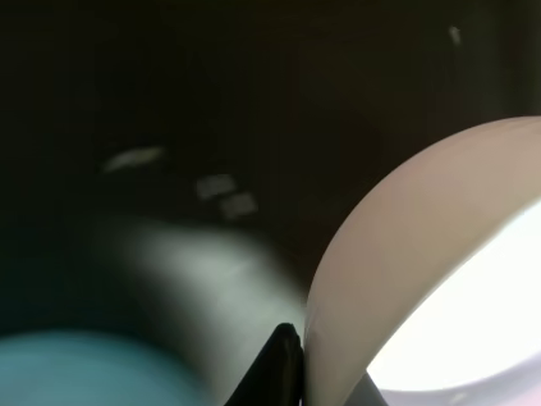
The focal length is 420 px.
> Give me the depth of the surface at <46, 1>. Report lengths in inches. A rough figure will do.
3
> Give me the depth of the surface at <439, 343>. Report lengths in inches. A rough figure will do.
5
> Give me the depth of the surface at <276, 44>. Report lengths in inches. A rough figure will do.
4
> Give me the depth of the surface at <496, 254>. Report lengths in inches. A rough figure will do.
4
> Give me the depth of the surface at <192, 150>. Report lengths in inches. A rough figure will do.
4
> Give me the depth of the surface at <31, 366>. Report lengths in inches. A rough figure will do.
5
